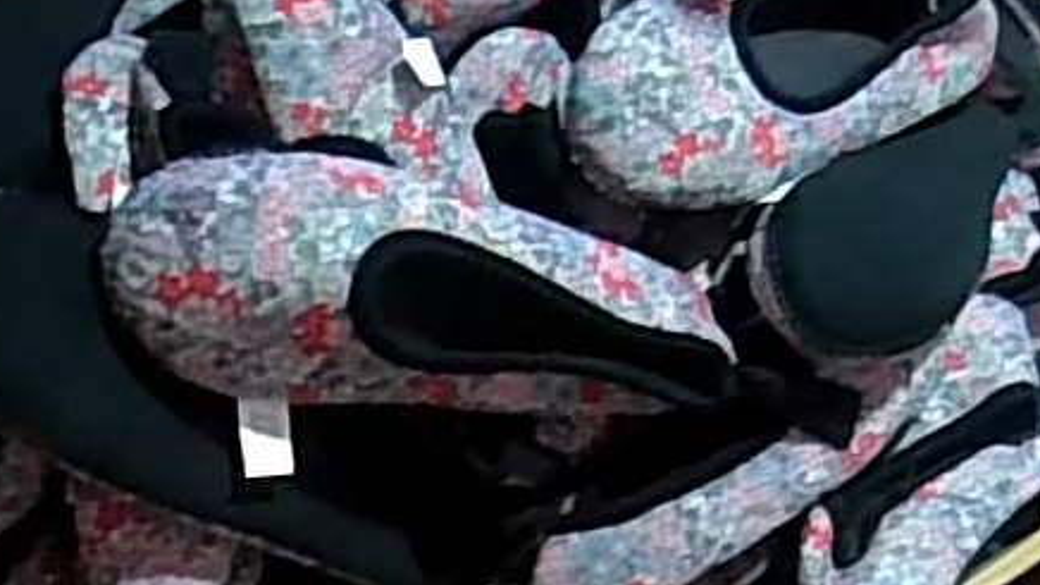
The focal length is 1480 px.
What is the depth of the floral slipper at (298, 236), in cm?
59.5
